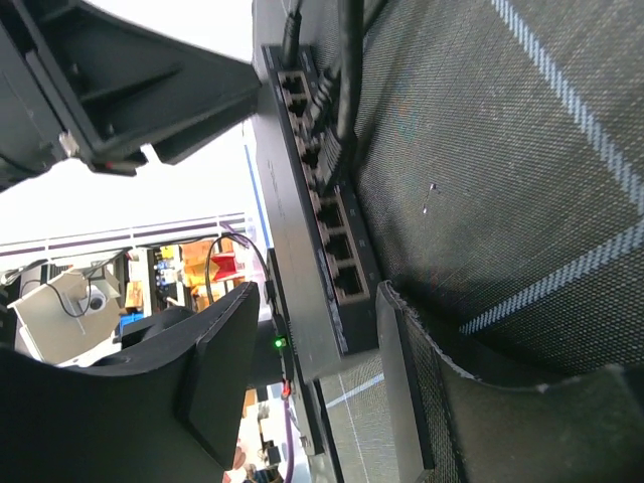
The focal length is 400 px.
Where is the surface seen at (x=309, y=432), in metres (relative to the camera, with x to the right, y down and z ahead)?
(-0.012, 0.169, 0.346)

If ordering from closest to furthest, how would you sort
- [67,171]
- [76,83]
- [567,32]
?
[567,32]
[76,83]
[67,171]

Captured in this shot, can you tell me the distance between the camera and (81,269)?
2.349 feet

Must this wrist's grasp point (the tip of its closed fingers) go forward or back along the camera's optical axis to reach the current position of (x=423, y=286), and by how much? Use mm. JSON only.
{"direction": "back", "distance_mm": 25}

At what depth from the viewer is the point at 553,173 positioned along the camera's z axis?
0.070 m

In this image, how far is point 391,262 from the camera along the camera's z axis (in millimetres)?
145

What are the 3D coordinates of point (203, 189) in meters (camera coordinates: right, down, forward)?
(-0.199, -0.085, 0.654)

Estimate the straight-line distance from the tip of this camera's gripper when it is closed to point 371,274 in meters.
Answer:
0.022

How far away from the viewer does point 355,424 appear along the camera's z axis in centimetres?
23.2

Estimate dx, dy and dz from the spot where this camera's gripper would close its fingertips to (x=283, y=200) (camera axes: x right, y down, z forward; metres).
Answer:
(-0.017, -0.038, 0.049)

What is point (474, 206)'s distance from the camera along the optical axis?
9.4cm

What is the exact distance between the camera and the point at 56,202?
1.951 ft

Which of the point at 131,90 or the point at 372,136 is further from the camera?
the point at 131,90

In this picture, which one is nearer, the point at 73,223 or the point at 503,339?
the point at 503,339

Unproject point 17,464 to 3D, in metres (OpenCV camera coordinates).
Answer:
(-0.029, 0.022, 0.038)

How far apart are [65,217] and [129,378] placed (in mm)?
695

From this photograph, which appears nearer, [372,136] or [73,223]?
[372,136]

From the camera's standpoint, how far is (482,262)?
0.309 ft

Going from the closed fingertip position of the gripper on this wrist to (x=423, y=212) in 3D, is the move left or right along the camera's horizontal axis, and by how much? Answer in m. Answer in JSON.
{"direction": "right", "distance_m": 0.032}

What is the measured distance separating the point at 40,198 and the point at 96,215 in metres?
0.080

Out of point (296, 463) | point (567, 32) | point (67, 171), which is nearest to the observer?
point (567, 32)

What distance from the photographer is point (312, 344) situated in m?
0.183

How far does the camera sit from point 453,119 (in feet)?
0.317

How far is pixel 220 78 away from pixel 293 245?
0.087 m

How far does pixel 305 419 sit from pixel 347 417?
120mm

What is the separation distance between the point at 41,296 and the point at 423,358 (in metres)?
0.742

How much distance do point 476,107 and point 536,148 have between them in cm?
2.0
